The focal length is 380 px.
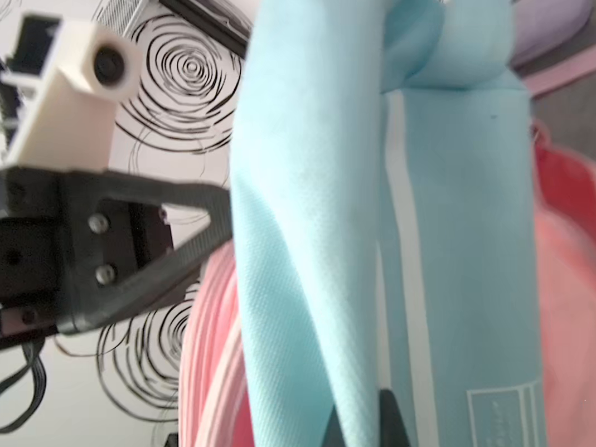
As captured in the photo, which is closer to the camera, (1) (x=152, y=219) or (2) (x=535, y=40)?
(1) (x=152, y=219)

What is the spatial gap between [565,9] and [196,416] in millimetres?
405

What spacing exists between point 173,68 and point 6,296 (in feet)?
2.333

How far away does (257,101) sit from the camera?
8.9 cm

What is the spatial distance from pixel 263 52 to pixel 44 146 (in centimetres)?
15.3

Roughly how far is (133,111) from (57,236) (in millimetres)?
648

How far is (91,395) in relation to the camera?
2.481 ft

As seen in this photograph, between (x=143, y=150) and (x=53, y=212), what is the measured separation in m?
0.634

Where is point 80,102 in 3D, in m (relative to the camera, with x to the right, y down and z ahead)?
(-0.106, -0.058, 0.205)

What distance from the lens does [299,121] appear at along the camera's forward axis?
0.082 meters

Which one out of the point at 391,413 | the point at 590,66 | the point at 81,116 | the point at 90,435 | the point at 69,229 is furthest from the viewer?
the point at 90,435

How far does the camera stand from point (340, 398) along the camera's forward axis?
0.075 meters

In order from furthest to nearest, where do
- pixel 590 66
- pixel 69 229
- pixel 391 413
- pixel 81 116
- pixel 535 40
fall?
pixel 535 40, pixel 590 66, pixel 81 116, pixel 69 229, pixel 391 413

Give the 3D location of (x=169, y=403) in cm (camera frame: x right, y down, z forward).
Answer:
(-23.8, 32.5, 80.8)

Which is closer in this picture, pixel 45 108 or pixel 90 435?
pixel 45 108

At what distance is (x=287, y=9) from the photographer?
8.4 cm

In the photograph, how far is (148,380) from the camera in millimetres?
792

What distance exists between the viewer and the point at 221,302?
16.1cm

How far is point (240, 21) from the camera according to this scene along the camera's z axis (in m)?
0.792

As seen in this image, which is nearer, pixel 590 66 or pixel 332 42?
pixel 332 42

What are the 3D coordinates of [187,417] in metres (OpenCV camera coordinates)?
(-0.042, 0.071, 0.163)

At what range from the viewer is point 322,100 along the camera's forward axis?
0.080 metres

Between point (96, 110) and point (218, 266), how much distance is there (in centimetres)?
11.0
